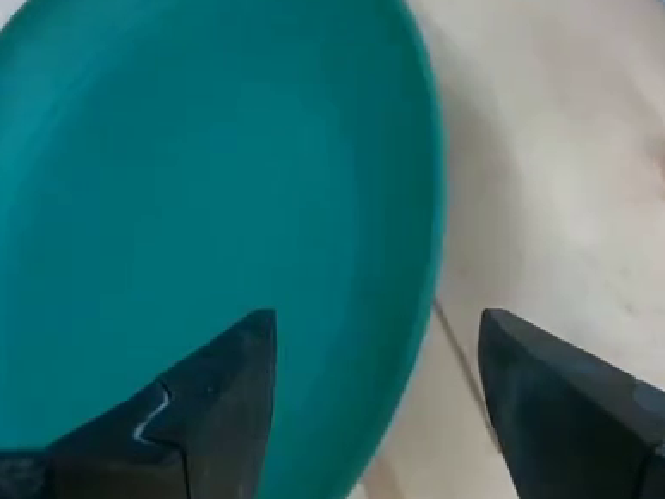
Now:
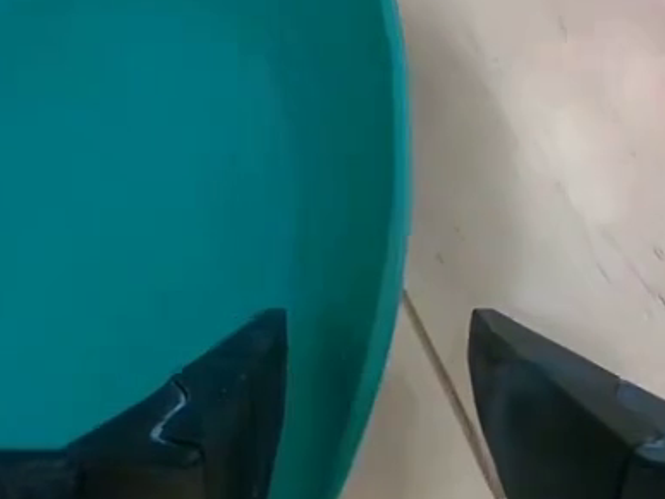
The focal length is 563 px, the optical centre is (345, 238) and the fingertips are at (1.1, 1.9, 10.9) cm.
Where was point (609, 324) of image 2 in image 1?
[587, 325]
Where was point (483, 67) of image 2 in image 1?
[498, 126]
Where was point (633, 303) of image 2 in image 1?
[605, 310]
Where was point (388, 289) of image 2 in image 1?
[424, 295]
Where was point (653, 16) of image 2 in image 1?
[627, 97]
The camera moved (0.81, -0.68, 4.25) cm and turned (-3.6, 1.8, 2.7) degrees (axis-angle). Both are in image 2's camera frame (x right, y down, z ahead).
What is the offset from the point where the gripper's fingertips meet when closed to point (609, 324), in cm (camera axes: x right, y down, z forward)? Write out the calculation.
Same point in image 1: (587, 325)
Lens distortion: small
Corrected for the turn = (587, 325) rotated by (3.6, -1.8, -2.7) degrees = (568, 277)
Shift in y = 277 - 324 = -47 px
Pixels from centre = 277 - 238 = 39 px
Depth = (focal length · move down - pixels from centre · move ahead) / shift = (563 · (-0.68) - 39 · 4.25) / (-47) = (-382.84 - 165.75) / (-47) = -548.59 / (-47) = 11.7 cm
Right of the camera = (x - centre x) · depth / focal length = (609 - 345) · 11.7 / 563 = 5.5 cm
Down from the camera = (y - centre y) · depth / focal length = (324 - 238) · 11.7 / 563 = 1.8 cm
Offset = (right, down, depth) - fingertips = (5.5, 1.8, 11.7) - (1.1, 1.9, 10.9) = (4.4, -0.1, 0.8) cm
Between the fingers? maybe
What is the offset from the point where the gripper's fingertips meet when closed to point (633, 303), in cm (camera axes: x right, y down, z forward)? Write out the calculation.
Same point in image 1: (605, 310)
Lens distortion: small
Corrected for the turn = (605, 310) rotated by (3.6, -1.8, -2.7) degrees = (585, 262)
Shift in x = 585 - 633 = -48 px
Pixels from centre = 585 - 345 = 240 px
Depth = (focal length · move right - pixels from centre · move ahead) / shift = (563 · 0.81 - 240 · 4.25) / (-48) = (456.03 - 1020) / (-48) = -563.97 / (-48) = 11.7 cm
Right of the camera = (x - centre x) · depth / focal length = (633 - 345) · 11.7 / 563 = 6.0 cm
Down from the camera = (y - centre y) · depth / focal length = (303 - 238) · 11.7 / 563 = 1.4 cm
Offset = (right, down, depth) - fingertips = (6.0, 1.4, 11.7) - (1.1, 1.9, 10.9) = (4.9, -0.5, 0.8) cm
Between the fingers? no
